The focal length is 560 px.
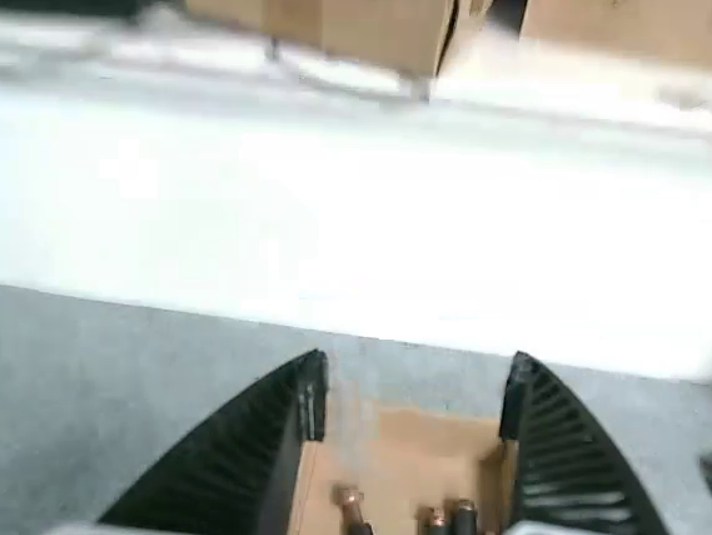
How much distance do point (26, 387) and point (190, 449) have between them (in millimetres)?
459

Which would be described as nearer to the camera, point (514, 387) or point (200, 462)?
point (200, 462)

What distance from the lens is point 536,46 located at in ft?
1.265

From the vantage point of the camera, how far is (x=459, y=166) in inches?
16.44

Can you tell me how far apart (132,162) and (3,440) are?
23.4 cm

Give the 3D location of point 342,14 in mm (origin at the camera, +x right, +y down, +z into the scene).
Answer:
(-8, -144, 322)

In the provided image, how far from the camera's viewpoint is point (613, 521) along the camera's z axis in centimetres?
7.9

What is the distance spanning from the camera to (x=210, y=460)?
91 millimetres

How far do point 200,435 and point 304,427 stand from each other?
0.026 m

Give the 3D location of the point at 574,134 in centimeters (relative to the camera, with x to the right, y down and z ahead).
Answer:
(15.2, -9.2, 38.7)

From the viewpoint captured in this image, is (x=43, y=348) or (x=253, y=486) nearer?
(x=253, y=486)

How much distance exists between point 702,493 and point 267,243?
1.311 ft

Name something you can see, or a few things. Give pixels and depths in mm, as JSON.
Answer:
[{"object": "box", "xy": [398, 459], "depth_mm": 439}]

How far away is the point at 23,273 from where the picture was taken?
0.570 metres

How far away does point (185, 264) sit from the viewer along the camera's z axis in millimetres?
530

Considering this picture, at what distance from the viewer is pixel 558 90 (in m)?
0.344

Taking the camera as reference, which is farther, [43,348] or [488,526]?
[43,348]

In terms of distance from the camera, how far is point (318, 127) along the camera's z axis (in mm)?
414
